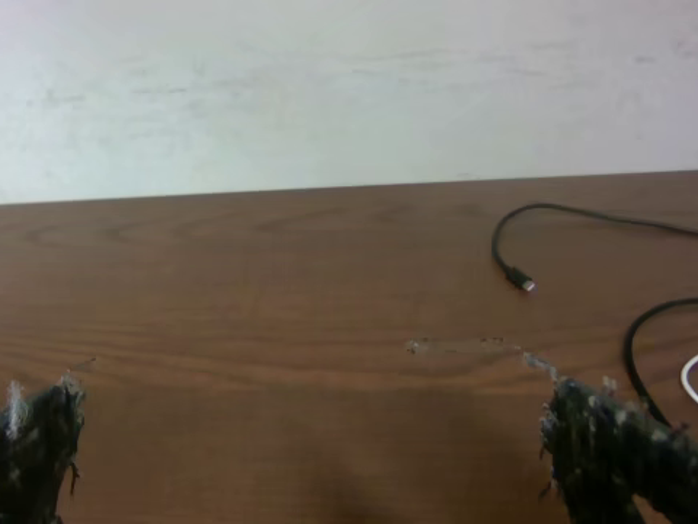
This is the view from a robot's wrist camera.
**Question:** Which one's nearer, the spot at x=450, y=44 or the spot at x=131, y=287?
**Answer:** the spot at x=131, y=287

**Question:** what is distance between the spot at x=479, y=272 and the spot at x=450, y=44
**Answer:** 0.269 metres

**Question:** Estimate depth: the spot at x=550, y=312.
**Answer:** 0.382 metres

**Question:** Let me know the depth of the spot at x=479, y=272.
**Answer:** 0.434 metres

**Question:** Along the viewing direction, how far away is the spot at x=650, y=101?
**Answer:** 0.560 metres

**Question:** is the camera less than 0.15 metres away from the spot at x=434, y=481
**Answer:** nope

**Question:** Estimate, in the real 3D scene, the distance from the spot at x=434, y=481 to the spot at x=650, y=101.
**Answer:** 0.511 metres

